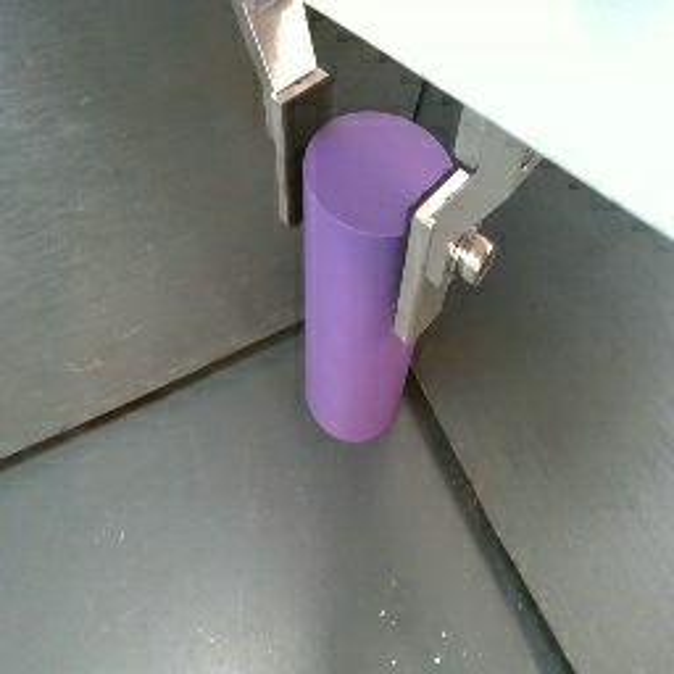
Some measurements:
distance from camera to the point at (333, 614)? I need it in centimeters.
16.5 centimeters
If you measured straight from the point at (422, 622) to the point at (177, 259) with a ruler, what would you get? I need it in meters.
0.161 meters
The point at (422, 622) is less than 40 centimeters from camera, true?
yes
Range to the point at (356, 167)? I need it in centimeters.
13.6 centimeters
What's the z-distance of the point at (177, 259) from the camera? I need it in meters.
0.195 meters
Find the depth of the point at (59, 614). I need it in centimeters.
16.1 centimeters
